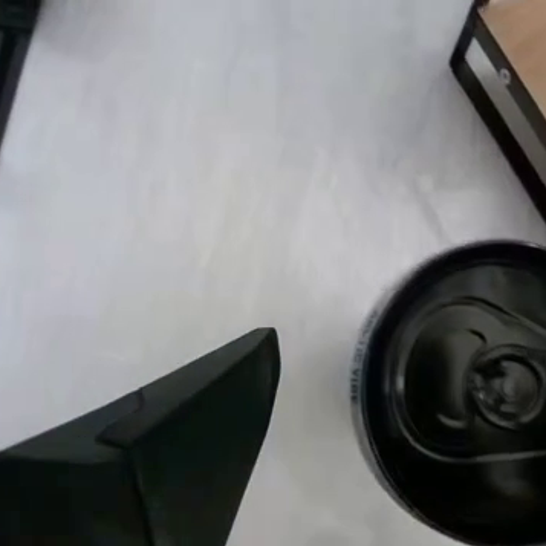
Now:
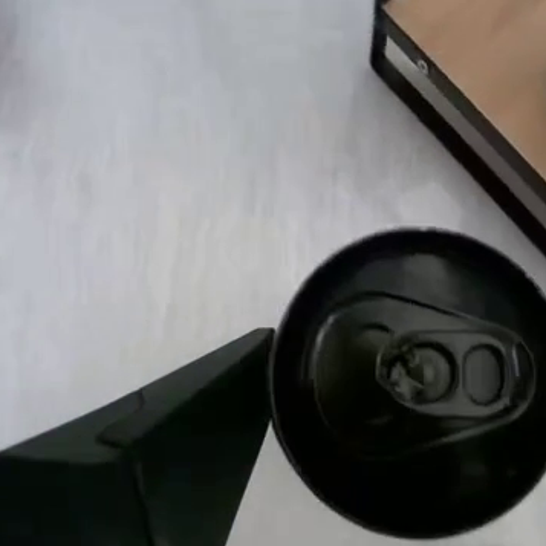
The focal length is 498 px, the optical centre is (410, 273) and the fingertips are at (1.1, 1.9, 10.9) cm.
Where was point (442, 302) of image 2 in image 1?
[537, 320]
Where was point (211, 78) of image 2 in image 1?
[288, 49]
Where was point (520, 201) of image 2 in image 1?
out of view
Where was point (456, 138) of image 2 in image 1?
[519, 152]
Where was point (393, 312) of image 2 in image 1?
[490, 321]
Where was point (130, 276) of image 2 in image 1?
[177, 226]
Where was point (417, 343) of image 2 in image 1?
[509, 356]
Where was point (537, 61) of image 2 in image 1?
out of view
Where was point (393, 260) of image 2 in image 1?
[496, 271]
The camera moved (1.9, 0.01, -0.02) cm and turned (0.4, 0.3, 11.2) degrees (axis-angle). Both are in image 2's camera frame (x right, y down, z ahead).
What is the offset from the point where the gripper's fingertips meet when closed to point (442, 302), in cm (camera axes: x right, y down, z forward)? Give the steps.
Same point in image 1: (537, 320)
Lens distortion: small
With the camera's turn undone = (537, 320) rotated by (-0.4, -0.3, -11.2) degrees = (541, 298)
Parallax in x = 541 − 442 = 99 px
Pixels from centre = 541 − 410 = 131 px
Depth = (focal length × move right − pixels from centre × move ahead) / parallax = (498 × 1.9 − 131 × (-0.02)) / 99 = (946.2 − (-2.62)) / 99 = 948.82 / 99 = 9.6 cm
Right of the camera = (x − centre x) × depth / focal length = (442 − 410) × 9.6 / 498 = 0.6 cm
Down from the camera = (y − centre y) × depth / focal length = (302 − 273) × 9.6 / 498 = 0.6 cm
From the fingertips = (right, down, depth) − fingertips = (0.6, 0.6, 9.6) − (1.1, 1.9, 10.9) = (-0.5, -1.3, -1.3) cm
Would the fingertips close on that exact spot? maybe
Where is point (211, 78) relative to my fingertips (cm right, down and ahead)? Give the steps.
Same point in image 1: (288, 49)
Lens distortion: small
With the camera's turn undone = (288, 49) rotated by (-0.4, -0.3, -11.2) degrees = (245, 81)
Parallax in x = 245 − 211 = 34 px
Pixels from centre = 245 − 410 = -165 px
Depth = (focal length × move right − pixels from centre × move ahead) / parallax = (498 × 1.9 − (-165) × (-0.02)) / 34 = (946.2 − 3.3) / 34 = 942.9 / 34 = 27.7 cm
Right of the camera ≈ -11.2 cm
Down from the camera ≈ -11.0 cm
From the fingertips = (right, down, depth) − fingertips = (-11.2, -11.0, 27.7) − (1.1, 1.9, 10.9) = (-12.3, -12.9, 16.8) cm
Would the fingertips close on that exact spot? no
